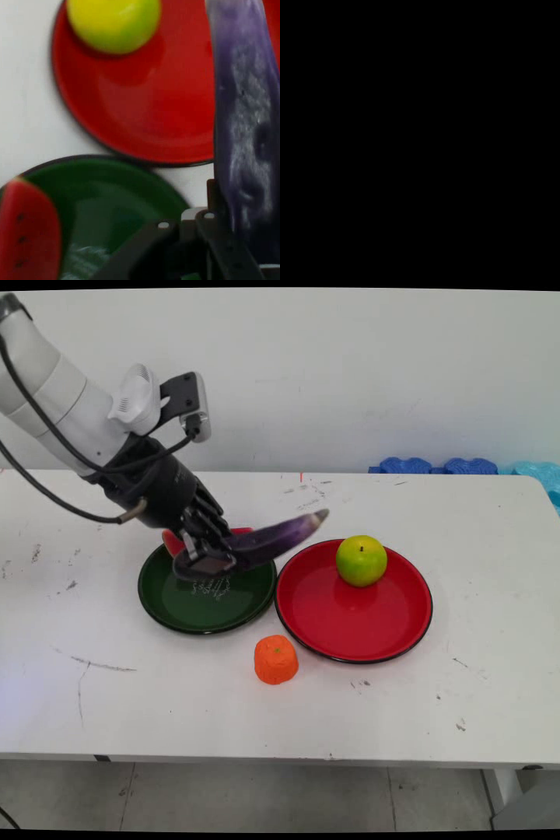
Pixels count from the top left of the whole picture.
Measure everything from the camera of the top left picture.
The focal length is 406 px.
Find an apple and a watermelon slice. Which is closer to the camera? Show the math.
Apple: pixel (112, 19), depth ≈ 35.6 cm
Watermelon slice: pixel (16, 254), depth ≈ 30.8 cm
Depths: 30.8 < 35.6
Closer: watermelon slice
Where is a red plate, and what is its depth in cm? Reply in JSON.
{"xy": [151, 108], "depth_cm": 39.7}
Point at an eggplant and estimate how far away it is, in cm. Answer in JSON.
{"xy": [249, 126], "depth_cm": 16.4}
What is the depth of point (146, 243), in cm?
13.2
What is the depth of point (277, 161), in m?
0.16
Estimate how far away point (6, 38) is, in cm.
41.5
